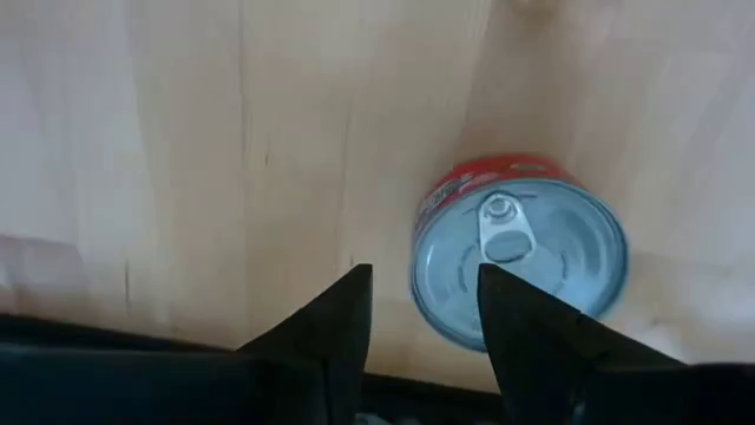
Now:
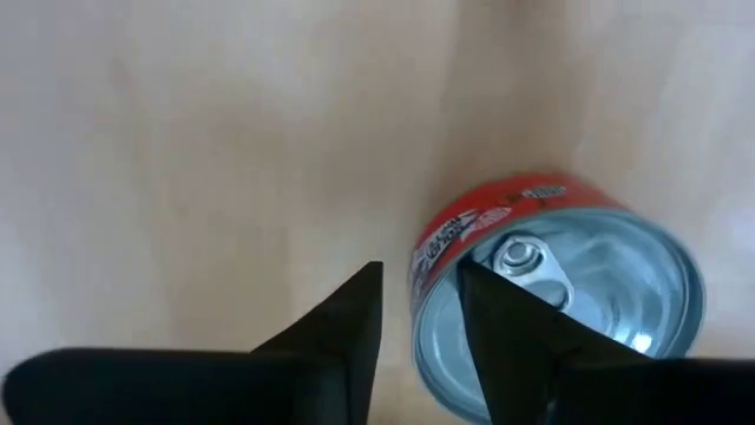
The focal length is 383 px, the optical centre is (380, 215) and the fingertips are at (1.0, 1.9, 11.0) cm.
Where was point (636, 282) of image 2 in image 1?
[581, 241]
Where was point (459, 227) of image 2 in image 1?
[459, 183]
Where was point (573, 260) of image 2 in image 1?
[538, 219]
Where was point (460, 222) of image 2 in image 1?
[461, 180]
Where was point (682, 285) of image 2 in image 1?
[615, 246]
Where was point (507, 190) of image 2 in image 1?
[501, 162]
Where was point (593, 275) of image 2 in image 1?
[551, 232]
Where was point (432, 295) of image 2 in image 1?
[429, 232]
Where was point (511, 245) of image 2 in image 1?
[494, 200]
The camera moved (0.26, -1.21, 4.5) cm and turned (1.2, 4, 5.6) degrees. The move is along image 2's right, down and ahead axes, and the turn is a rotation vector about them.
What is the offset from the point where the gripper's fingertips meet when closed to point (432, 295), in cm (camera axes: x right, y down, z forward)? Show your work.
In image 1: (429, 232)
Lens distortion: small
Without the rotation = (429, 232) rotated by (-1.2, -4, -5.6) degrees = (404, 236)
Disparity in y = 236 - 295 = -59 px
Pixels from centre = 236 - 215 = 21 px
Depth = (focal length · move down - pixels from centre · move ahead) / disparity = (383 · (-1.21) - 21 · 4.5) / (-59) = (-463.43 - 94.5) / (-59) = -557.93 / (-59) = 9.5 cm
Right of the camera = (x - centre x) · depth / focal length = (432 - 380) · 9.5 / 383 = 1.3 cm
Down from the camera = (y - centre y) · depth / focal length = (295 - 215) · 9.5 / 383 = 2.0 cm
From the fingertips = (right, down, depth) - fingertips = (1.3, 2.0, 9.5) - (1.0, 1.9, 11.0) = (0.3, 0.1, -1.5) cm
Would the fingertips close on that exact spot? yes
